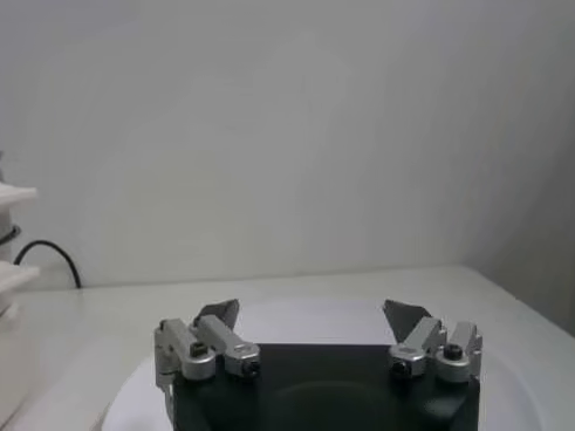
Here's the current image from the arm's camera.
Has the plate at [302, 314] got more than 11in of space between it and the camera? Yes.
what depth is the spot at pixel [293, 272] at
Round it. Approx. 24in.
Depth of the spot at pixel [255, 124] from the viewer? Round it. Approx. 23in.
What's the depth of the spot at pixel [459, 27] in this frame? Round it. Approx. 22in.
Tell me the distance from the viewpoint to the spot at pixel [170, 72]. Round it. Approx. 22in.
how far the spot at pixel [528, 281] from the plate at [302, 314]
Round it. Approx. 17in.
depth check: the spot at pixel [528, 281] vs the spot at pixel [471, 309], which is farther The spot at pixel [528, 281].
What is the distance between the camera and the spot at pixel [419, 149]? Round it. Approx. 23in.
